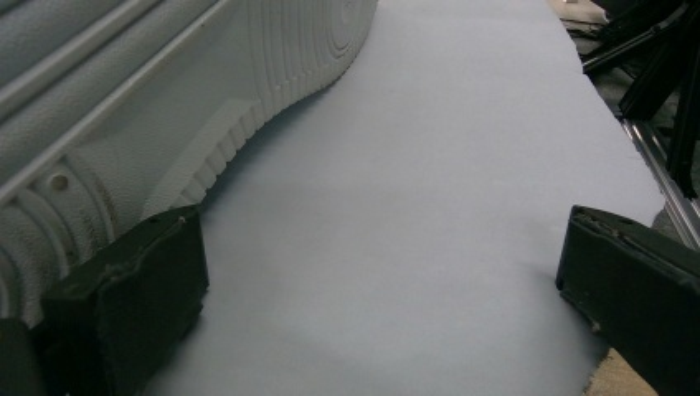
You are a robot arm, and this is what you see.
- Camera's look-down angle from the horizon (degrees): 50
